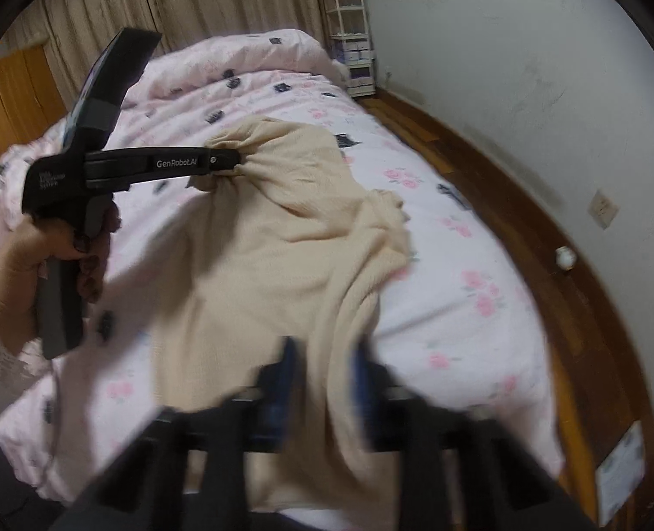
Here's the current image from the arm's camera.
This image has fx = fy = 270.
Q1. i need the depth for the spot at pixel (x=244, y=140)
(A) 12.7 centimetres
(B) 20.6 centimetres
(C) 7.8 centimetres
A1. (B) 20.6 centimetres

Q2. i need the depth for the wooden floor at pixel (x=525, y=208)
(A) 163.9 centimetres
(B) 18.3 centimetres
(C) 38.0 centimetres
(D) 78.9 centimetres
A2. (D) 78.9 centimetres

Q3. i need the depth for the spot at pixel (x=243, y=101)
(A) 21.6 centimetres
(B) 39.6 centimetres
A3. (B) 39.6 centimetres

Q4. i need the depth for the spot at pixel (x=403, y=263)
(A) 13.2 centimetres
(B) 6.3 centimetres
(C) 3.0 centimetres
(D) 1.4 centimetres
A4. (A) 13.2 centimetres

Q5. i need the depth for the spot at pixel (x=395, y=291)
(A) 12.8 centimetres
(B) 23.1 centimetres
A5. (A) 12.8 centimetres

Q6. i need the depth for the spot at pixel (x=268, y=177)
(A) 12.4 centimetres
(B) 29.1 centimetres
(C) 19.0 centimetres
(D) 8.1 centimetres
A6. (C) 19.0 centimetres

